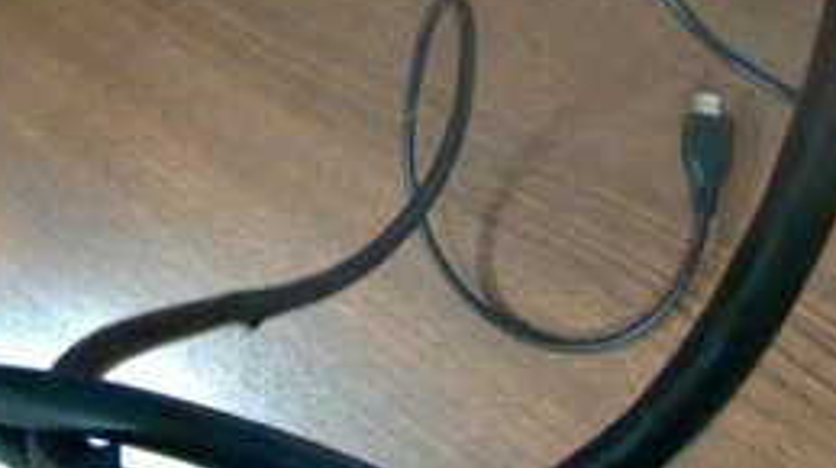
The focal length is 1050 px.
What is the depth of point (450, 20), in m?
0.529
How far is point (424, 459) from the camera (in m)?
0.484
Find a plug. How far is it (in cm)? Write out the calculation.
Position in the image: (711, 127)
Edge pixels: (708, 91), (708, 214)
Size in the image = 214 − 91 = 123 px
Actual size ≈ 5.5 cm
Distance from the camera = focal length × actual size / size in the image = 1050 × 5.5 / 123 = 47.0 cm
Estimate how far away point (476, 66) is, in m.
0.516
